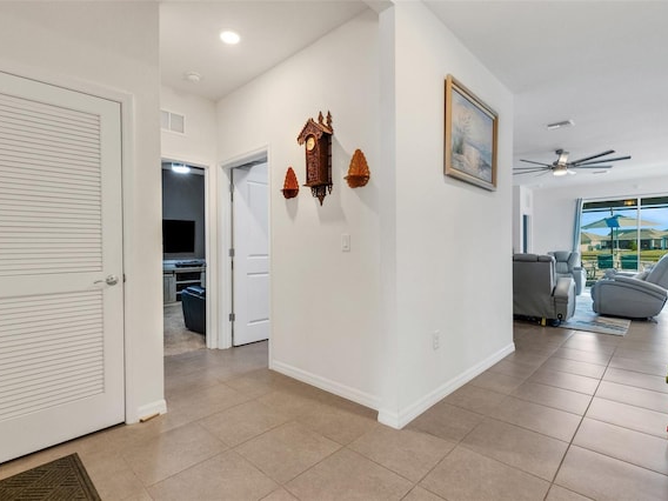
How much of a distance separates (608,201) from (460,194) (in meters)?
8.11

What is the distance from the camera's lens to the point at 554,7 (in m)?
2.42

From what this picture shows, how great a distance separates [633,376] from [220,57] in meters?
4.34

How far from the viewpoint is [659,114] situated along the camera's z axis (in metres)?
4.39

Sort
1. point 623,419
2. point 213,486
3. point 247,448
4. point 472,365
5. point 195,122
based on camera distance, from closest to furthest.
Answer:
point 213,486 < point 247,448 < point 623,419 < point 472,365 < point 195,122

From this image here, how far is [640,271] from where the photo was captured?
326 inches

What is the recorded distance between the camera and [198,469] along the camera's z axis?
1.75 m

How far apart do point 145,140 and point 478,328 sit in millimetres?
2920

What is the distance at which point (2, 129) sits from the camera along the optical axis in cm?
177

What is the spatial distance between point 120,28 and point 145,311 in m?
1.74

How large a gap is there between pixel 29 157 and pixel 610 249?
10.7m

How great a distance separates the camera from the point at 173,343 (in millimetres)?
4053

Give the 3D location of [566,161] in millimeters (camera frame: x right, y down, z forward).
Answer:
(3888, -1489, 6172)

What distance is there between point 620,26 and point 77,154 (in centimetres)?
371

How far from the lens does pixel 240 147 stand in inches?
140

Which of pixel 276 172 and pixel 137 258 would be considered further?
pixel 276 172

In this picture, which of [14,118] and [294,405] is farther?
[294,405]

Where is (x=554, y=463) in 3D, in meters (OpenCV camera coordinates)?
(1.11, 1.08, 1.85)

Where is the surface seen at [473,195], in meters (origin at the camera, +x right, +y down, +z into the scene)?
(1.16, -0.46, 3.05)

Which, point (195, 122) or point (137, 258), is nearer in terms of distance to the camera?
point (137, 258)

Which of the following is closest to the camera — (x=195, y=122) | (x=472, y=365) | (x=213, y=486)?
(x=213, y=486)

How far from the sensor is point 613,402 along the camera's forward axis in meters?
2.56

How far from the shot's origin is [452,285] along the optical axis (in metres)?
2.75
